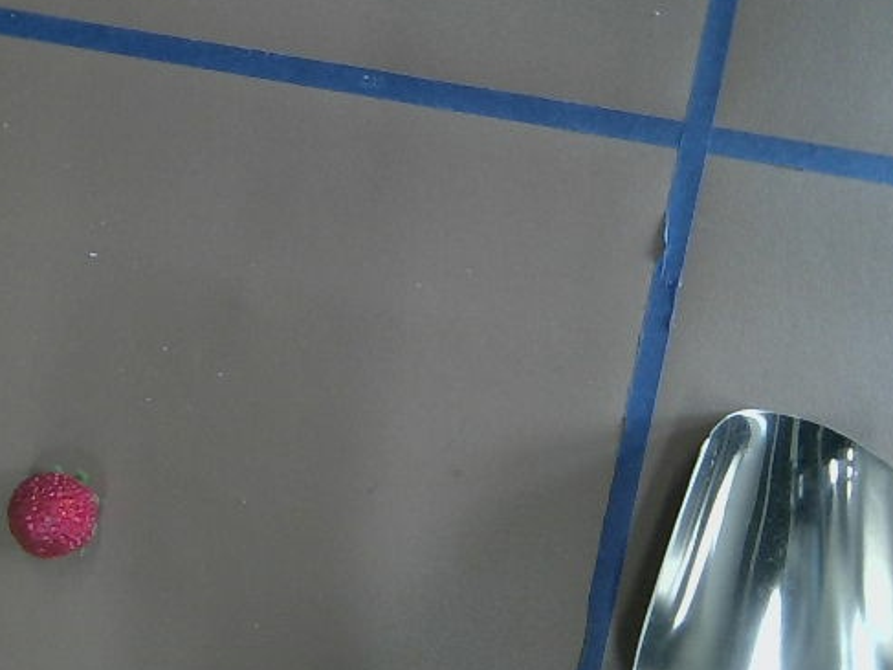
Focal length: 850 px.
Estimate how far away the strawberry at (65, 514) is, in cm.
29.3
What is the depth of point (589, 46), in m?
0.310
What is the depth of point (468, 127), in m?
0.314
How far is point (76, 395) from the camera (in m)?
0.327
